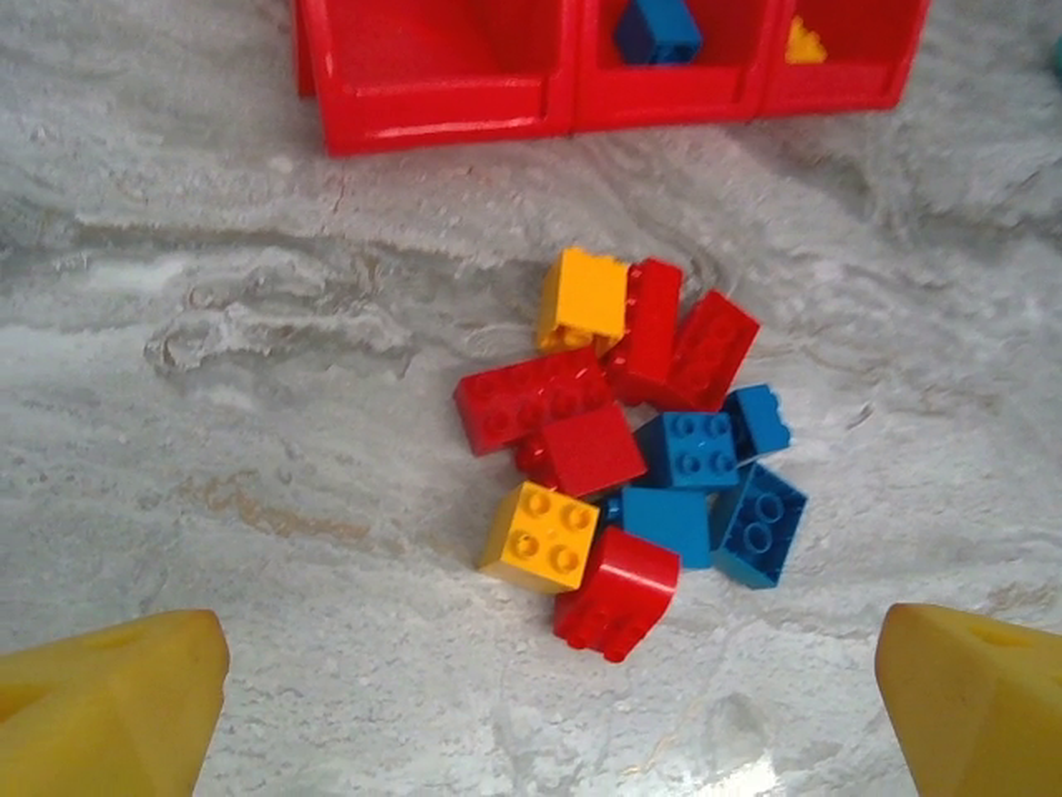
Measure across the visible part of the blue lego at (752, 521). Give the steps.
Real size ≈ 5.2 cm
Opposite edges: (733, 579), (770, 472)
Size in pixels = √((770 − 733)² + (579 − 472)²) = 113 px
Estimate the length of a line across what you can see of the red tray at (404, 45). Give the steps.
Real size ≈ 12.9 cm
Opposite edges: (297, 77), (573, 77)
Size in pixels = 573 − 297 = 276 px
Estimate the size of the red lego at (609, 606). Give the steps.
Real size ≈ 4.9 cm
Opposite edges: (581, 649), (652, 545)
Size in pixels = √((652 − 581)² + (649 − 545)²) = 126 px
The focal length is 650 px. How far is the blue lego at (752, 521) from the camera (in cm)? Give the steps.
Distance = focal length × real size / size in pixels = 650 × 5.2 / 113 = 29.9 cm
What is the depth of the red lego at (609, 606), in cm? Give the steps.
Distance = focal length × real size / size in pixels = 650 × 4.9 / 126 = 25.3 cm
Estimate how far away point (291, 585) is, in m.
0.244
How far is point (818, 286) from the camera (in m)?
0.382
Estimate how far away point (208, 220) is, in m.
0.281
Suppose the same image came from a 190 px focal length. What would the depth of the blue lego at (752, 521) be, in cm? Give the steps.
Distance = focal length × real size / size in pixels = 190 × 5.2 / 113 = 8.7 cm
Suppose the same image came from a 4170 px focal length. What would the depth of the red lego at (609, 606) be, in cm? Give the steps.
Distance = focal length × real size / size in pixels = 4170 × 4.9 / 126 = 162.2 cm
